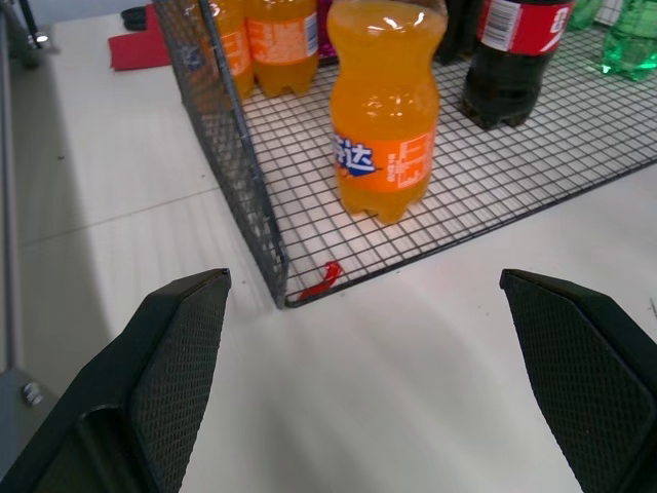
What is the true 3D distance from the small red scrap at (325, 278) to the spot at (200, 328)?
A) 0.162 m B) 0.350 m
Answer: A) 0.162 m
Find the depth of the small red scrap at (325, 278).
A) 0.132 m B) 0.244 m C) 0.039 m D) 0.071 m
Answer: B) 0.244 m
Quick one: depth of the spot at (114, 324)?
A) 0.467 m B) 0.109 m C) 0.226 m D) 0.966 m
Answer: C) 0.226 m
Need to know how much deeper the spot at (546, 131) is than the spot at (295, 371).
A) 0.252 m B) 0.134 m
Answer: B) 0.134 m
